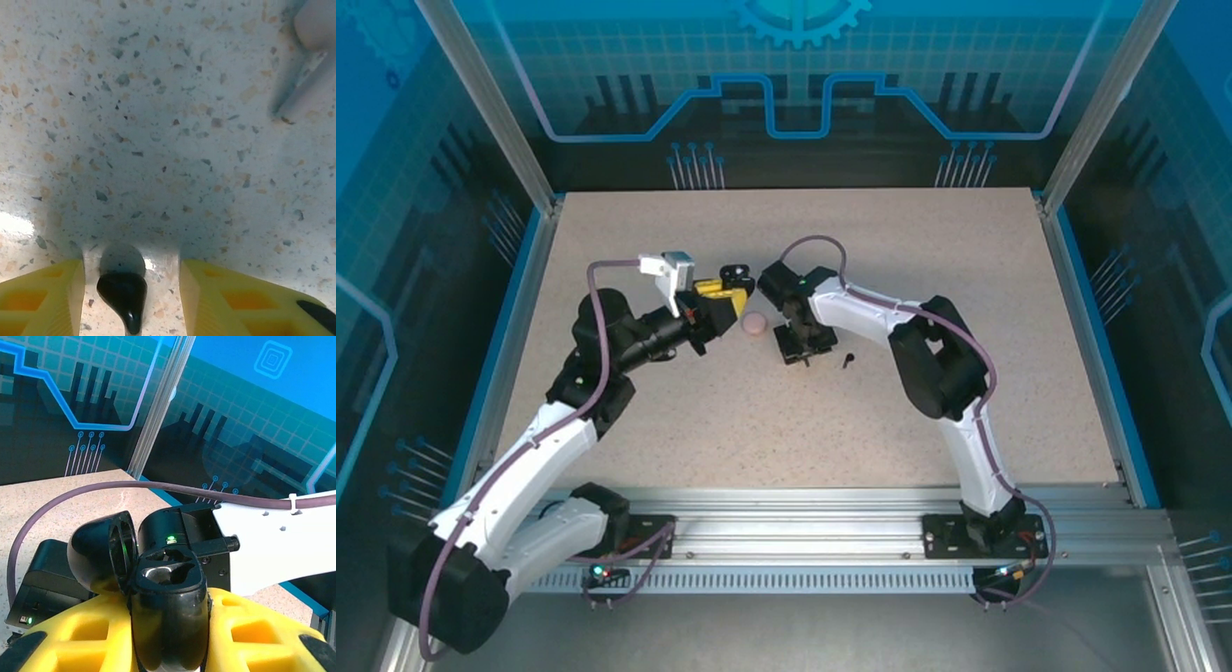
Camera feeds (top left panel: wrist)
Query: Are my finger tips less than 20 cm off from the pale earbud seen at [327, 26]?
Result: Yes
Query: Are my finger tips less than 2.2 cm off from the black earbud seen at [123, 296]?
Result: Yes
